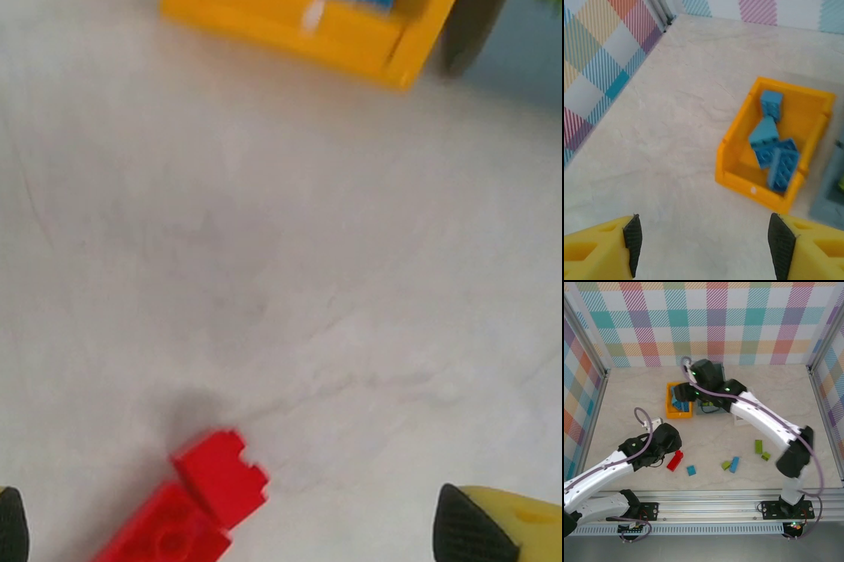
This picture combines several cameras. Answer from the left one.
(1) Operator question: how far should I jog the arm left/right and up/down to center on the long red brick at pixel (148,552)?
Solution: left 1.1 in, then down 4.1 in
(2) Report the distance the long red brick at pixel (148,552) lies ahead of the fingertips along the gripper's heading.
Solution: roughly 3.2 in
